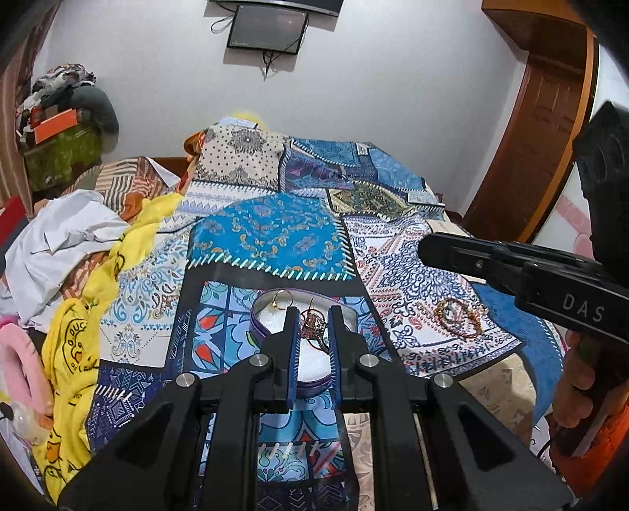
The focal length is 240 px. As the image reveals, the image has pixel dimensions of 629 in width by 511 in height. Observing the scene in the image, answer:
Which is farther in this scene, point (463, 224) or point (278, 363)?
point (463, 224)

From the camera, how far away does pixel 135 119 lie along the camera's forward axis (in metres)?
1.023

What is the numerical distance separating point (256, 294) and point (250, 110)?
137.6 centimetres

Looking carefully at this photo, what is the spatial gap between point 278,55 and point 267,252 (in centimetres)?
135.0

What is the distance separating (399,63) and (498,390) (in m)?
1.739

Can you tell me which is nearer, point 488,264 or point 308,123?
point 488,264

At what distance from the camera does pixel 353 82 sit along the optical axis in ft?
4.021

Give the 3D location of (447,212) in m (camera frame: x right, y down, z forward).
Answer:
(1.343, -0.412, 2.165)

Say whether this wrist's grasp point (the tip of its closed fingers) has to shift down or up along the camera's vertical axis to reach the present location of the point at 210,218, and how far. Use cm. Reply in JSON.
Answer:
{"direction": "up", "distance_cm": 8.3}

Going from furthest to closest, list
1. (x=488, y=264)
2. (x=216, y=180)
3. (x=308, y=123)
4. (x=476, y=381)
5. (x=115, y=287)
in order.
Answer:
1. (x=308, y=123)
2. (x=216, y=180)
3. (x=115, y=287)
4. (x=476, y=381)
5. (x=488, y=264)

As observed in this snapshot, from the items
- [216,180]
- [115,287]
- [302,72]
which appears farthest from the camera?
[302,72]

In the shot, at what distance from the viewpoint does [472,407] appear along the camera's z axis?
0.163ft

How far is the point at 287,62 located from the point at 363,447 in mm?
1579

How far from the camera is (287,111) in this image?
129.8 cm

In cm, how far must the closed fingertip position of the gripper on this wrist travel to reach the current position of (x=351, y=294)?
17.1

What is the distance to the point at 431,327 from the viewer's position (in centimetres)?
22.9

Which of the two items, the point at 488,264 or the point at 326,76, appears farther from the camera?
the point at 326,76

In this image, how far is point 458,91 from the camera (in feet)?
4.274

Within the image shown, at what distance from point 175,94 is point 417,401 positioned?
5.348 feet

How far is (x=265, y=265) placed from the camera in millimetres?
291

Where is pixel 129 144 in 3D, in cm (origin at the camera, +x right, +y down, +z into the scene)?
(-121.9, -71.3, 111.4)

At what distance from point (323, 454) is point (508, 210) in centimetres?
216.3

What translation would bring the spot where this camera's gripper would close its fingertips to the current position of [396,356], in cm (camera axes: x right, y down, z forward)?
(7.2, 5.7, 6.2)

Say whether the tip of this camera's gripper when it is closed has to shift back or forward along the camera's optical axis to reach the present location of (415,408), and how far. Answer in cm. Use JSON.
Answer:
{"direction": "back", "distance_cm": 6.7}

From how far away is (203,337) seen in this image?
200 mm

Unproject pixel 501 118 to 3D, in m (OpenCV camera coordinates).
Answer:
(1.723, -1.252, 1.472)

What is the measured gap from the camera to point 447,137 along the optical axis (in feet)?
5.182
